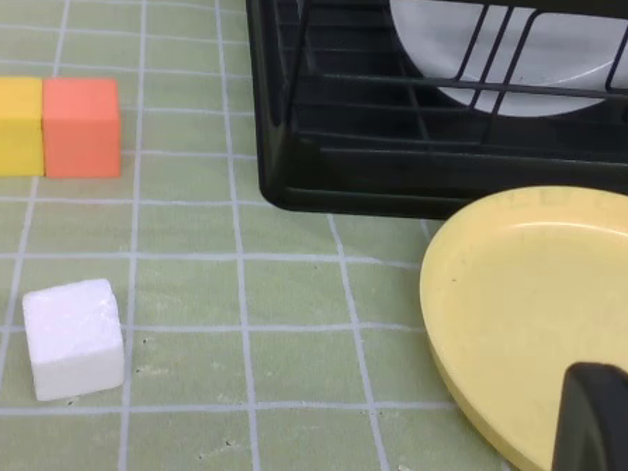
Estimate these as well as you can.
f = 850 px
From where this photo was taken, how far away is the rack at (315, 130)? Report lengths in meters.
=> 0.492 metres
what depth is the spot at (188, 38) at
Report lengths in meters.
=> 0.593 metres
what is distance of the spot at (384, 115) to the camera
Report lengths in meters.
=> 0.510 metres
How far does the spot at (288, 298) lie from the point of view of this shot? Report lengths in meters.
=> 0.411 metres
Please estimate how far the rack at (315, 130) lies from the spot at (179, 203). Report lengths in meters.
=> 0.094 metres
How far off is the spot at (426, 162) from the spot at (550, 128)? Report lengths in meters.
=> 0.107 metres
